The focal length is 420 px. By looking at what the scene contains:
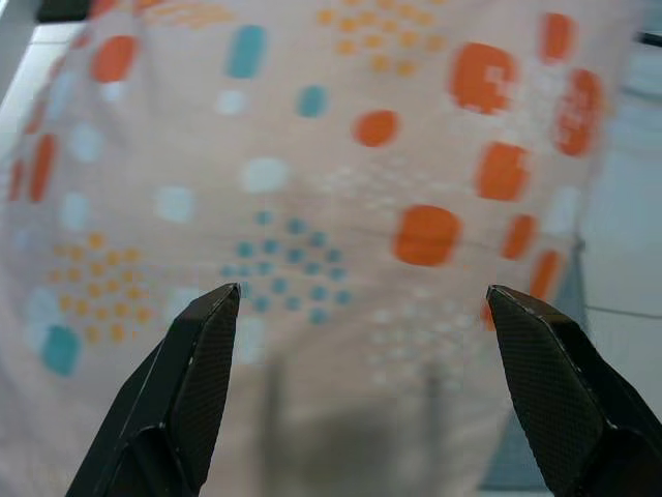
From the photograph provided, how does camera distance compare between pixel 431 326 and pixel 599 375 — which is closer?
pixel 599 375

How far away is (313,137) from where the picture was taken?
0.21m

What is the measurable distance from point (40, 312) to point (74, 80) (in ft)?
0.43

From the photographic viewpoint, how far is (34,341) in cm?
23.4

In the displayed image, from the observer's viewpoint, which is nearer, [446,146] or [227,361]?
[227,361]

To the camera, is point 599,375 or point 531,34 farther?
point 531,34

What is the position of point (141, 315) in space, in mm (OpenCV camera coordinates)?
(-102, 39, 220)

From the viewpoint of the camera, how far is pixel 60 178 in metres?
0.23

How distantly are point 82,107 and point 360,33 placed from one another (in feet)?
0.51

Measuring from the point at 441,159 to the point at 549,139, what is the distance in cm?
6.9

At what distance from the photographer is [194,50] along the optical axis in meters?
0.21

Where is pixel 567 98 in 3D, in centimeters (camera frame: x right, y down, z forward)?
(13.3, -8.1, 23.4)

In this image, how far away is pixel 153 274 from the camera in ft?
0.71

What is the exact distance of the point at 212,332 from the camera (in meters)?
0.09

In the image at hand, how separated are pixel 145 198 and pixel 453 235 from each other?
0.16 metres

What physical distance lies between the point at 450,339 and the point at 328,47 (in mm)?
166

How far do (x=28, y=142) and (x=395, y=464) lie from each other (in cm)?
28.5

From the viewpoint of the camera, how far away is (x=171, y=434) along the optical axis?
6.7 centimetres

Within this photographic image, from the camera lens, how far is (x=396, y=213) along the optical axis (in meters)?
0.21

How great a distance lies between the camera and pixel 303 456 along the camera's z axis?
0.22 m

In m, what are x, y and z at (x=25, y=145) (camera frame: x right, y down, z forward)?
(-0.187, -0.059, 0.251)

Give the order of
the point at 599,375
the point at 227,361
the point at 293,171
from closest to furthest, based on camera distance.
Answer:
the point at 599,375
the point at 227,361
the point at 293,171

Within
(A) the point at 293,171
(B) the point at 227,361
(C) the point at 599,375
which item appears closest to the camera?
(C) the point at 599,375
